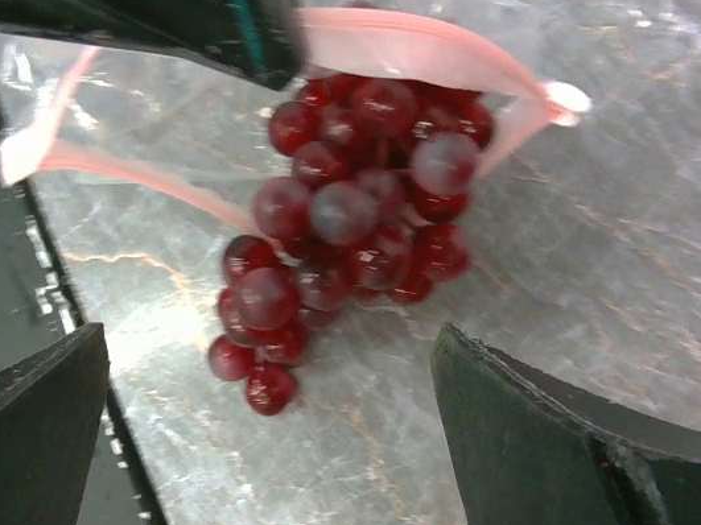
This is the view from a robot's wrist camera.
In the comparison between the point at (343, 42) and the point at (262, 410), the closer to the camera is the point at (343, 42).
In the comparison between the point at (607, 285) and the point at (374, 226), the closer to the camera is the point at (374, 226).
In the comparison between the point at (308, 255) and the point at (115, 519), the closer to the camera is the point at (308, 255).
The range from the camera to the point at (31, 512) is 94 mm.
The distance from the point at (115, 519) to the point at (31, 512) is 165 mm.
